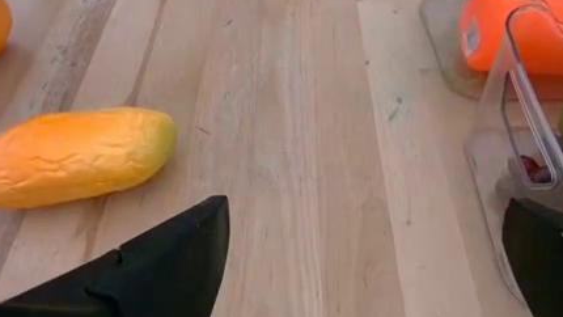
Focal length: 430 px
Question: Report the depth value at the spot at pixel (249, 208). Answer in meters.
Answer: 0.286 meters.

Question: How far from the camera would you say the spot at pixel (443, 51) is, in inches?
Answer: 14.7 inches.

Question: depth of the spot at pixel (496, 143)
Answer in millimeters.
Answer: 315 millimeters.

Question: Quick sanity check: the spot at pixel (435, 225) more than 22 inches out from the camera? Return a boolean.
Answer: False

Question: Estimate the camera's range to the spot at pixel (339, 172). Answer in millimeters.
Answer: 301 millimeters.

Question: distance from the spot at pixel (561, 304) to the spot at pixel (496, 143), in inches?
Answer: 10.4 inches.

